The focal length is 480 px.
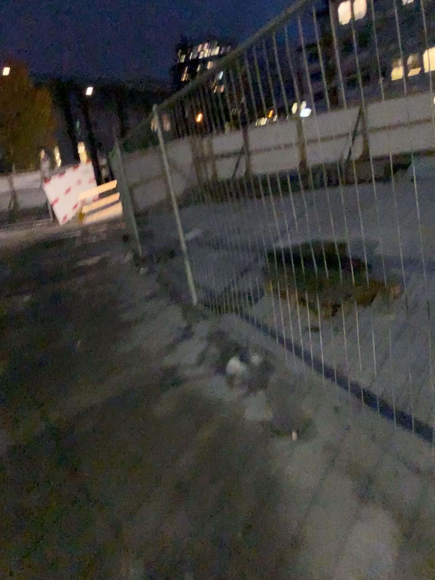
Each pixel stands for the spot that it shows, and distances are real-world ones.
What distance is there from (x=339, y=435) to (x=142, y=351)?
228 cm

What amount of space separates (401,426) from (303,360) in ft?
1.91

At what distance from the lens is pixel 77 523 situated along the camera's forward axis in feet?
7.26

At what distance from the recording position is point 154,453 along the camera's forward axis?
2664 mm

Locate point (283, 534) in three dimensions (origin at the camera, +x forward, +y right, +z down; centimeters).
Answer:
(192, 27, 100)

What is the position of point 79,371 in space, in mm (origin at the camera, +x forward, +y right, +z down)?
(4129, -1176, 754)

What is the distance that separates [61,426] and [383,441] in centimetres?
206

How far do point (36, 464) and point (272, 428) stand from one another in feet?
4.52

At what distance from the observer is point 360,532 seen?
1.86m

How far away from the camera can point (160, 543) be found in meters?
2.00

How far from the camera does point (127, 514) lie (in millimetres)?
2211

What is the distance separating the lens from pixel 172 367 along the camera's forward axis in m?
3.85

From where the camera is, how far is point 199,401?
3.18 m

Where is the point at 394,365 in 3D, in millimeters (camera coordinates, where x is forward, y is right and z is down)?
(3080, 1138, 519)

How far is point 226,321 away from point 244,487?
1.65m

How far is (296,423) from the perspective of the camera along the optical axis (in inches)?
105

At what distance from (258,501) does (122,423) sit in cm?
123

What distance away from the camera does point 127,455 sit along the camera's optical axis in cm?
270
